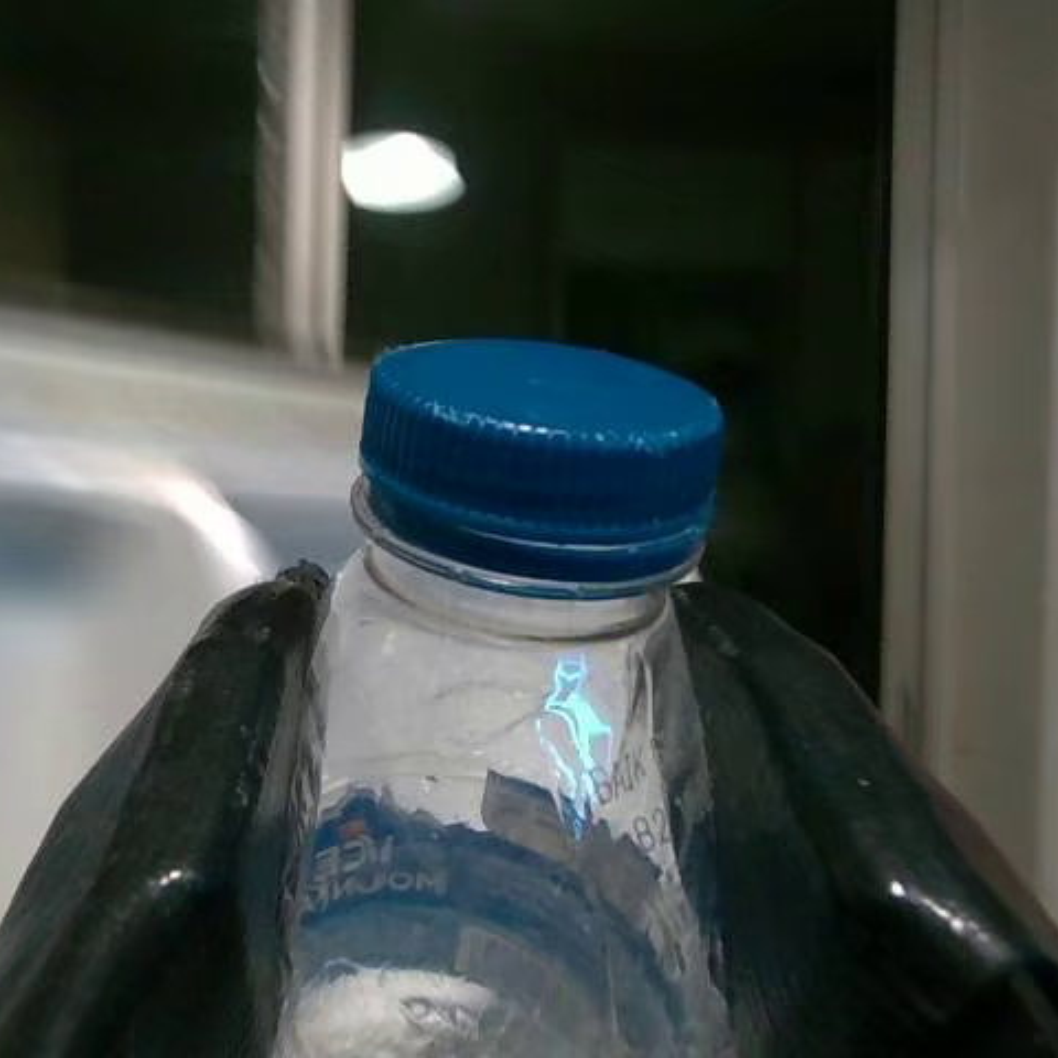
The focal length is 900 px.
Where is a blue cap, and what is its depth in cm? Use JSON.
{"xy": [534, 461], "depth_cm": 6.7}
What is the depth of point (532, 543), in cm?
7.0
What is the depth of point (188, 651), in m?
0.079
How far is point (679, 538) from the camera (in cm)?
7.4
